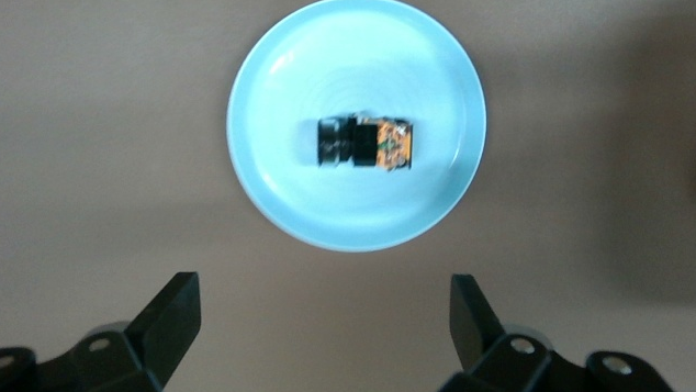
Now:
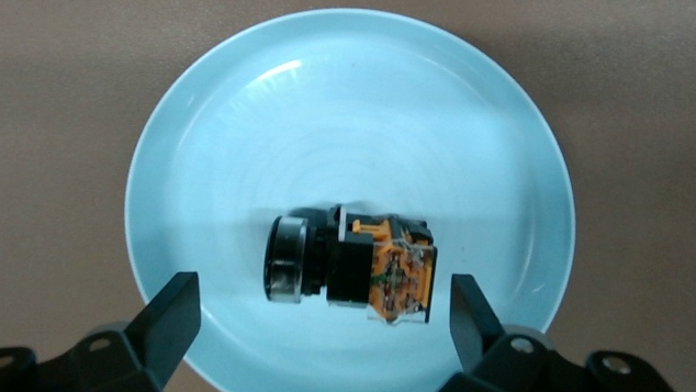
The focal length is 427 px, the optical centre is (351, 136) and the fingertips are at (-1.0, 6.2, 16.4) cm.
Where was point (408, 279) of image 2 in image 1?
[398, 144]
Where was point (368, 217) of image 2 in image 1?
[371, 118]
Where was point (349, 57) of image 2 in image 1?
[352, 25]
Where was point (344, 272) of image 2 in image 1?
[362, 142]
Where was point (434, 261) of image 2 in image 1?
[411, 133]
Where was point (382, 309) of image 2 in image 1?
[384, 163]
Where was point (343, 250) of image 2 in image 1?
[361, 129]
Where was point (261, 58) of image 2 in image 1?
[300, 30]
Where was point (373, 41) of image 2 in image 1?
[365, 13]
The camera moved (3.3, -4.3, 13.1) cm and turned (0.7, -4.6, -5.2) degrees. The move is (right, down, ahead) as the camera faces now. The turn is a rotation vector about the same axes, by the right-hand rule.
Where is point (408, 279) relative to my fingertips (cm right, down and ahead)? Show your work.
Match in image 1: (398, 144)
Lens distortion: small
Without the rotation = (398, 144) rotated by (-0.7, 4.6, 5.2) degrees = (432, 155)
Parallax in y = 155 - 279 = -124 px
Pixels from centre = 155 - 136 = 19 px
Depth = (focal length * move down - pixels from centre * move ahead) / parallax = (427 * (-4.3) - 19 * 13.1) / (-124) = (-1836.1 - 248.9) / (-124) = -2085 / (-124) = 16.8 cm
Right of the camera = (x - centre x) * depth / focal length = (408 - 351) * 16.8 / 427 = 2.2 cm
Down from the camera = (y - centre y) * depth / focal length = (279 - 136) * 16.8 / 427 = 5.6 cm
Offset = (right, down, depth) - fingertips = (2.2, 5.6, 16.8) - (-1.0, 6.2, 16.4) = (3.2, -0.6, 0.4) cm
Between the fingers? maybe
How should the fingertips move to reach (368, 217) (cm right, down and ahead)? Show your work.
Match in image 1: (371, 118)
Lens distortion: small
Without the rotation = (371, 118) rotated by (-0.7, 4.6, 5.2) degrees = (407, 127)
Parallax in y = 127 - 217 = -90 px
Pixels from centre = 127 - 136 = -9 px
Depth = (focal length * move down - pixels from centre * move ahead) / parallax = (427 * (-4.3) - (-9) * 13.1) / (-90) = (-1836.1 - (-117.9)) / (-90) = -1718.2 / (-90) = 19.1 cm
Right of the camera = (x - centre x) * depth / focal length = (368 - 351) * 19.1 / 427 = 0.8 cm
Down from the camera = (y - centre y) * depth / focal length = (217 - 136) * 19.1 / 427 = 3.6 cm
Offset = (right, down, depth) - fingertips = (0.8, 3.6, 19.1) - (-1.0, 6.2, 16.4) = (1.8, -2.6, 2.7) cm
Between the fingers? no
